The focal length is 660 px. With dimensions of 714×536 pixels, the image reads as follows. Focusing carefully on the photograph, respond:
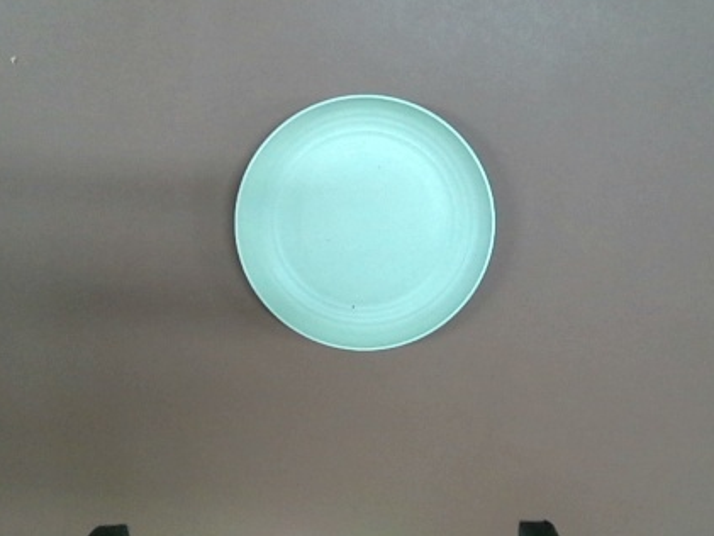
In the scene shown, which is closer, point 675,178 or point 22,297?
point 675,178

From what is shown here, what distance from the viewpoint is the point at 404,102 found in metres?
0.547

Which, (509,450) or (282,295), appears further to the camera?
(509,450)

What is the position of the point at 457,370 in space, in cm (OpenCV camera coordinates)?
(9.7, 10.0, 63.0)

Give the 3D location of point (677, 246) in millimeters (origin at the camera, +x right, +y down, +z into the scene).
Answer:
(292, -19, 592)

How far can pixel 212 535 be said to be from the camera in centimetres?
68.6

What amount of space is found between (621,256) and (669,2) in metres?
0.216

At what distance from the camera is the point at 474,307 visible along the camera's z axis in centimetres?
61.2

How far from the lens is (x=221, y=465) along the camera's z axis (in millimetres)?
663

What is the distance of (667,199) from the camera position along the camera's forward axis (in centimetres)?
58.1

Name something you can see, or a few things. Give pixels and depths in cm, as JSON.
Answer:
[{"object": "green plate", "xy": [365, 223], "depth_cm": 58.9}]

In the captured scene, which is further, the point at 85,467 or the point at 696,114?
the point at 85,467

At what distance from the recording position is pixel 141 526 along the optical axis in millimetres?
685

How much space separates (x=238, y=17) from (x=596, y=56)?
0.980ft

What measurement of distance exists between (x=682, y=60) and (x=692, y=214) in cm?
13.4

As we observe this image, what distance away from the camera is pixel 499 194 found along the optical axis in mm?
583

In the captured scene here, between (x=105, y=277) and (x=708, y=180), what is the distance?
0.551 m

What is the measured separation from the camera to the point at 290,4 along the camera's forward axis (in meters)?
0.545
